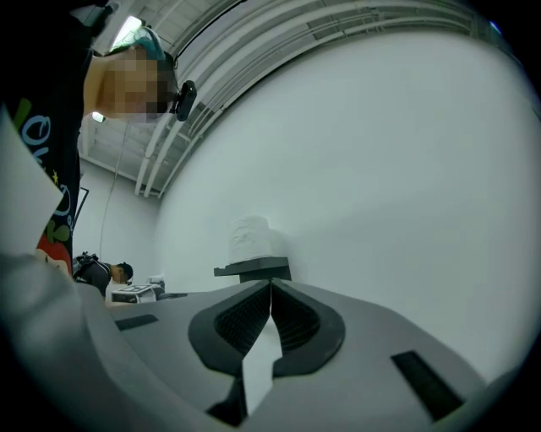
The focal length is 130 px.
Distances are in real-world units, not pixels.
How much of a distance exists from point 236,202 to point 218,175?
29.3 centimetres

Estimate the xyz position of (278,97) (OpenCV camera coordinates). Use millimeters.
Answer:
(43, -700, 602)

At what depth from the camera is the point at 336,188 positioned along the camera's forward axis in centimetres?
27.9

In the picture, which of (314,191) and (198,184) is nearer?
(314,191)

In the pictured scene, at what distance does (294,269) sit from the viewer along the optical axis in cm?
27.9

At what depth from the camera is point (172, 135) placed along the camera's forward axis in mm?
1045

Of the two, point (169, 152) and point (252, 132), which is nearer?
point (252, 132)

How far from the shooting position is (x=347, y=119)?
309mm

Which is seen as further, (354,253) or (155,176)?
(155,176)

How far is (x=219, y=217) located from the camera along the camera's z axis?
0.524m

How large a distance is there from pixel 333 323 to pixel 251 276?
321 millimetres

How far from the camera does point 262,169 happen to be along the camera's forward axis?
456mm

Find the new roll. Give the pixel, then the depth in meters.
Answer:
[250,240], 0.261 meters

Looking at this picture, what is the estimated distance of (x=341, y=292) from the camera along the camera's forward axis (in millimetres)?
208

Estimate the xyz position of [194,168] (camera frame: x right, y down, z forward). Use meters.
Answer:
(-0.691, -0.419, 1.016)

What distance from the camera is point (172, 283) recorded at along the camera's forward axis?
68.4 cm

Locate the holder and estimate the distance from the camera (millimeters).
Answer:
(254, 269), 226 millimeters

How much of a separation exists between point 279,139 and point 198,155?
103.9 cm

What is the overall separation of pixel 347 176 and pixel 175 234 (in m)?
1.118
